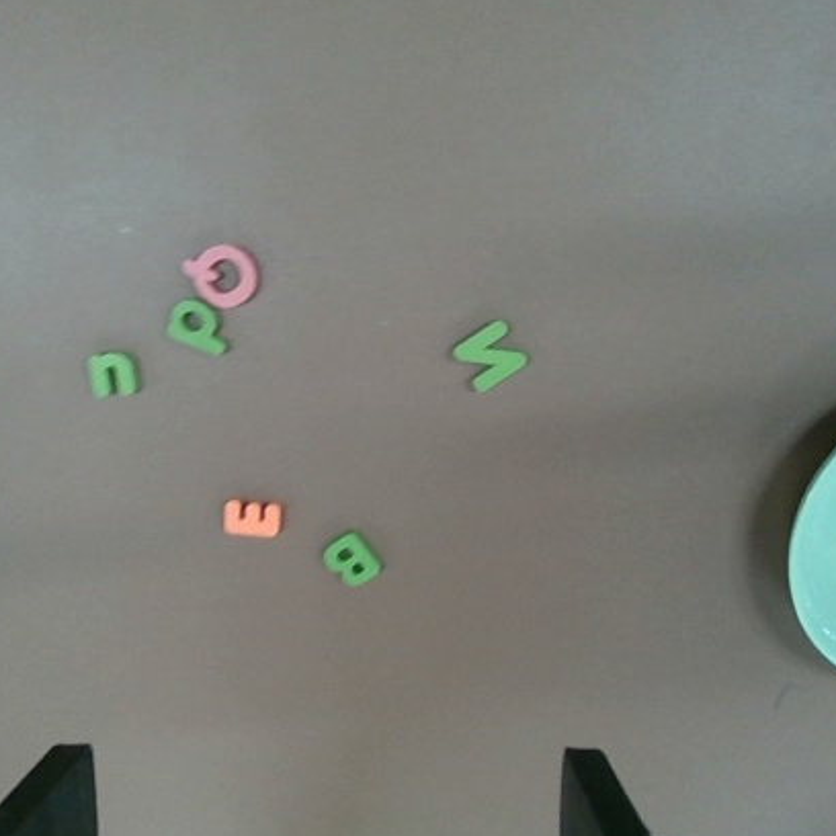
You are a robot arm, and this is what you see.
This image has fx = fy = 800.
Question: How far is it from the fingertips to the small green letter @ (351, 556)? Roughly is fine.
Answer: Approximately 0.32 m

